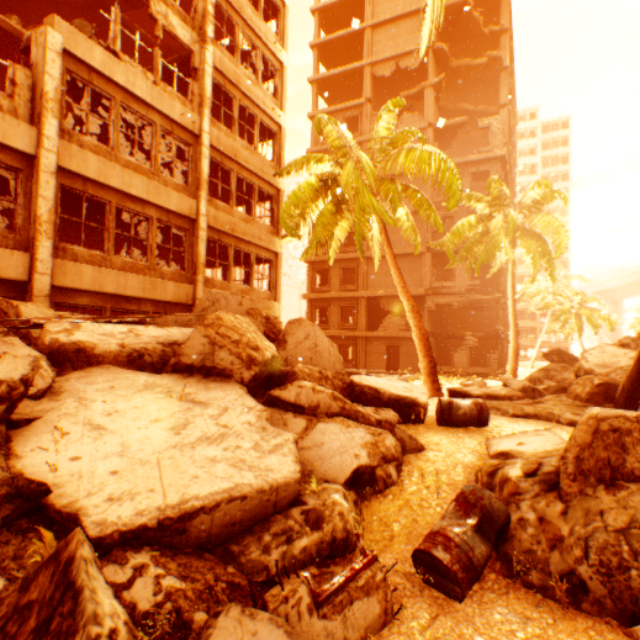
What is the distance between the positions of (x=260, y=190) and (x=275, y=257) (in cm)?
297

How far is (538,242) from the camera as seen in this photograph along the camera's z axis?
61.3ft

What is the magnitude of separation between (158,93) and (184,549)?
13828 mm

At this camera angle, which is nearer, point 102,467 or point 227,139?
point 102,467

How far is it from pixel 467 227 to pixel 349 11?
26.8 m

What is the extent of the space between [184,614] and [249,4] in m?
21.3

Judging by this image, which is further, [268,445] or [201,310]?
[201,310]

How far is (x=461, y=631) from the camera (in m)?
2.93

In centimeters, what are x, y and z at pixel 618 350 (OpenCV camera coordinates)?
(798, 83, 997)

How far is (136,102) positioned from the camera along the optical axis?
12.5 m

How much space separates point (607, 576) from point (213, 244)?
1830 centimetres

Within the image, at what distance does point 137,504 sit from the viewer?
11.1 ft

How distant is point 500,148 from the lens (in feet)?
88.5

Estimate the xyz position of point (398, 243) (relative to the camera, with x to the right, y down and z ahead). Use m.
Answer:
(6.16, -5.81, 30.04)

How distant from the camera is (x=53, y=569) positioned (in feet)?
6.92

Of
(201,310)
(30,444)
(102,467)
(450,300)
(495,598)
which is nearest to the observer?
(495,598)

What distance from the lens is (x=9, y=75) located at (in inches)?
384

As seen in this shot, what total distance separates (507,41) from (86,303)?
122ft

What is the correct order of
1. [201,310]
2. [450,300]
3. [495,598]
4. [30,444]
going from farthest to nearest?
[450,300], [201,310], [30,444], [495,598]

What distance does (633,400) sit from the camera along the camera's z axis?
23.9 ft

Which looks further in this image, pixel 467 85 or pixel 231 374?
pixel 467 85

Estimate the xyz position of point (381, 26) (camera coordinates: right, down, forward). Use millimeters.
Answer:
(5080, -23413, 32091)

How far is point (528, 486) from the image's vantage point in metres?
3.98
